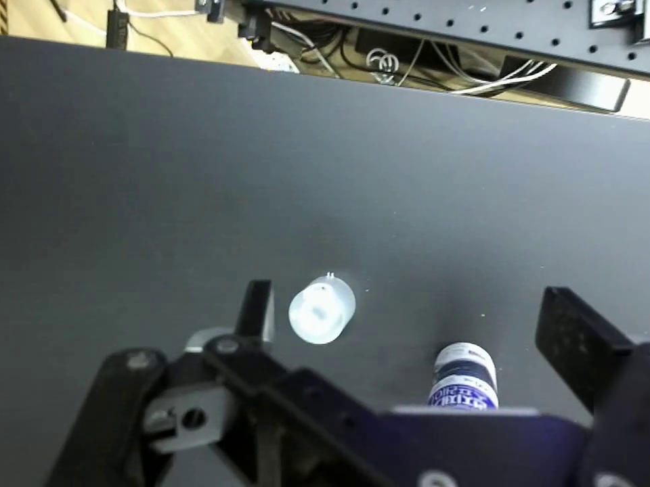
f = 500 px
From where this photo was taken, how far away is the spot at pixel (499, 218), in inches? 19.3
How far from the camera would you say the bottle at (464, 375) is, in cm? 44.6
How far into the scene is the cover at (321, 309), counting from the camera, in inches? 19.7
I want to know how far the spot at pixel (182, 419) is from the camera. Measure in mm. 112
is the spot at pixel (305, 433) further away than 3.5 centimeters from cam yes
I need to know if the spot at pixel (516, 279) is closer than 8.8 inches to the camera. no
